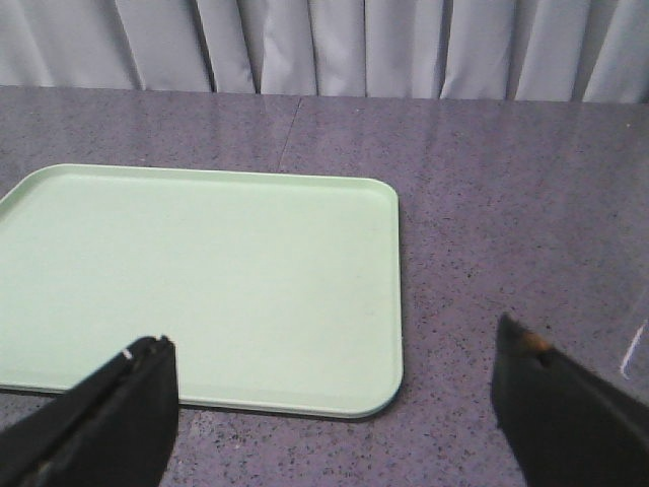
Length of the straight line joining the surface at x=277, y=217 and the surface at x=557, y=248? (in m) Approx. 0.251 metres
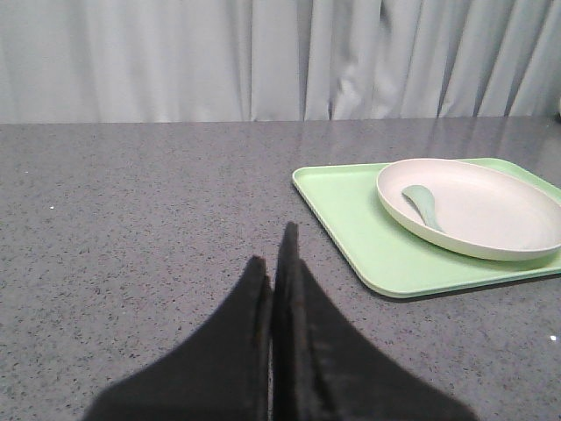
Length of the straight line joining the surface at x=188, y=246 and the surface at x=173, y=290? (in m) Approx. 0.068 metres
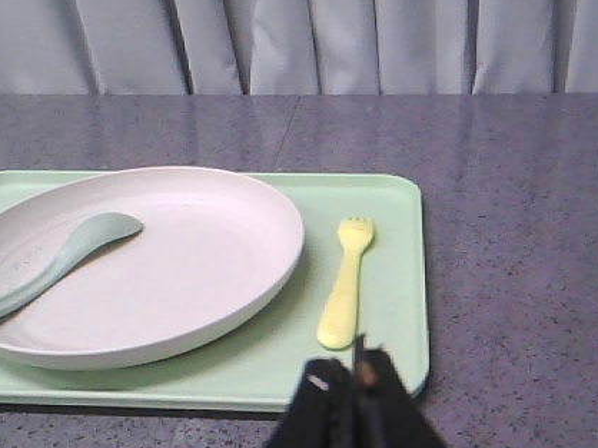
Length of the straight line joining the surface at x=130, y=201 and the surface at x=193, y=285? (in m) Approx. 0.123 metres
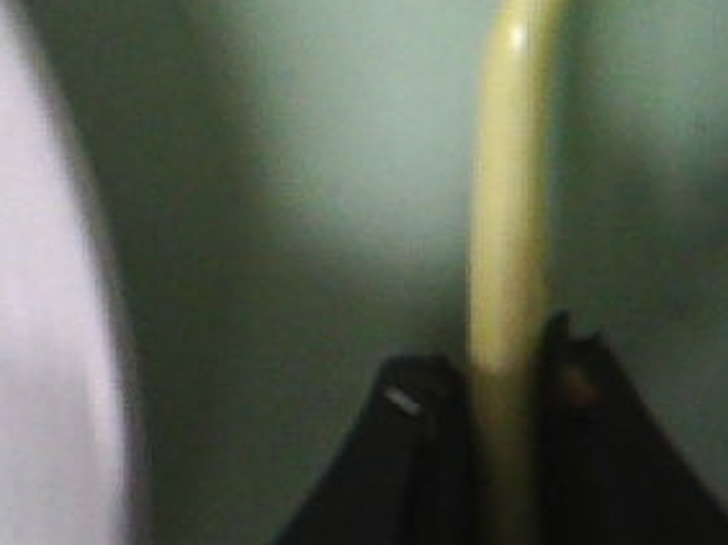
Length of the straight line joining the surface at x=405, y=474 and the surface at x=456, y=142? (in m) Approx. 0.050 metres
